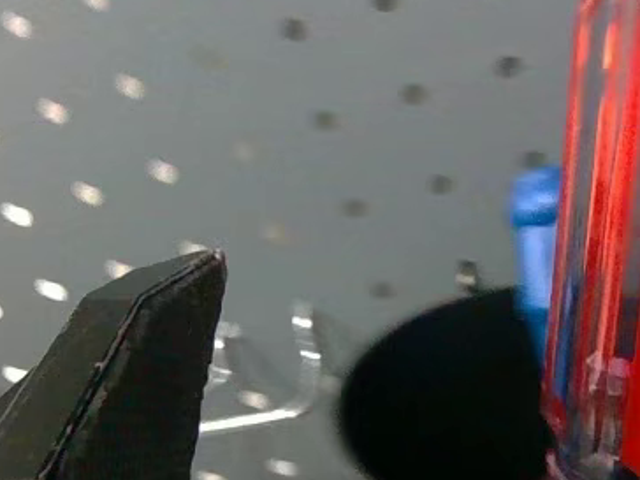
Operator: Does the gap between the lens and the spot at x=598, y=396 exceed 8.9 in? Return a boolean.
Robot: False
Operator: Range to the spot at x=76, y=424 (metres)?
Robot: 0.066 m
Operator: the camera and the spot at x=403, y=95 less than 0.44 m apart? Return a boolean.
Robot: True
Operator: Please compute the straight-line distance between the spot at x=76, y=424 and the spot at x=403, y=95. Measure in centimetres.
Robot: 13.7 cm
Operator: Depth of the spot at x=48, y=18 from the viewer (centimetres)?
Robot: 19.6 cm
